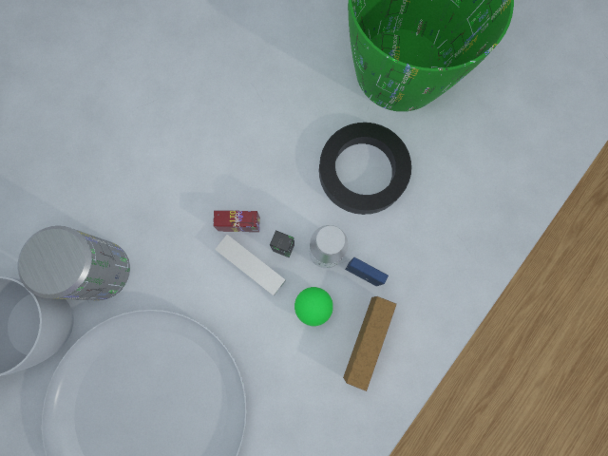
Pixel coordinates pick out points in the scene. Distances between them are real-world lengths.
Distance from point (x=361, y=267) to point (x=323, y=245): 62mm
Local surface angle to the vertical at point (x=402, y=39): 90 degrees
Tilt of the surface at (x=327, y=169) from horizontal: 0 degrees
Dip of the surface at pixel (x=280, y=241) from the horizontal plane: 1 degree
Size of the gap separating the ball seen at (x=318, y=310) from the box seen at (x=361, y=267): 38mm
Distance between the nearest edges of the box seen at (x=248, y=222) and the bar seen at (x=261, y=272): 7mm
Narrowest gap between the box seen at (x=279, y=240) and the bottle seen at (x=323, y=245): 19mm
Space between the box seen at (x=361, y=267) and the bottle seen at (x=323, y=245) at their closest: 10mm
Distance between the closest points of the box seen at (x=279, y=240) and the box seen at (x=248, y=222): 25mm
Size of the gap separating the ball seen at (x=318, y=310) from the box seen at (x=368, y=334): 40mm
